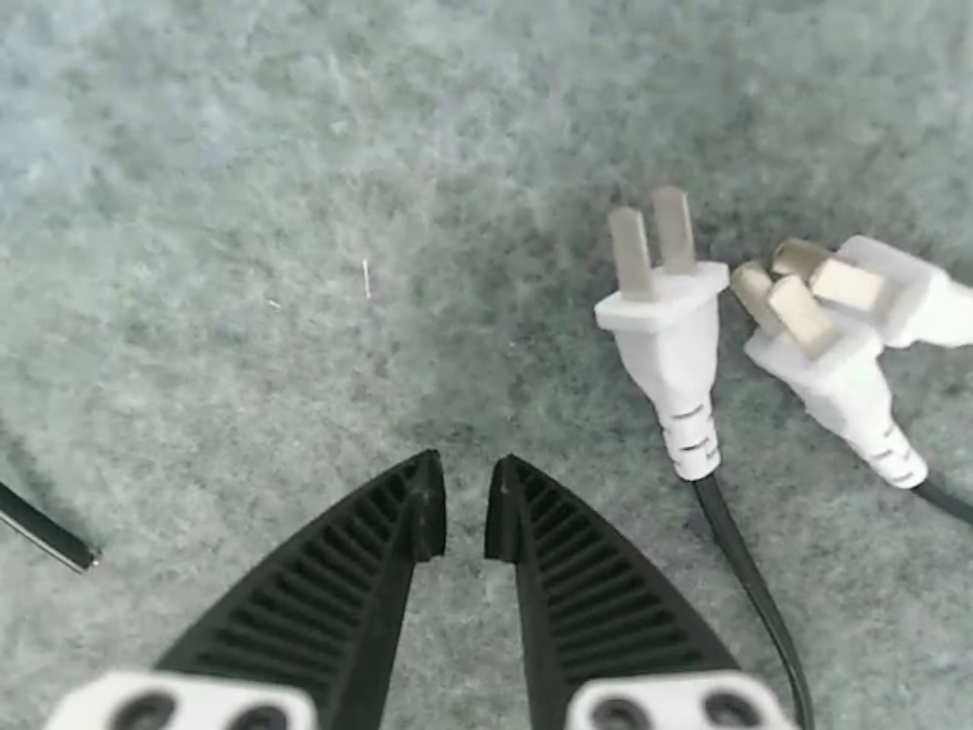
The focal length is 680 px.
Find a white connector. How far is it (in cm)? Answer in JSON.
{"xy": [660, 315], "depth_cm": 11.3}
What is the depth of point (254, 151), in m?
0.123
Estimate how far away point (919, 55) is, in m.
0.125
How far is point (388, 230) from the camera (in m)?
0.127
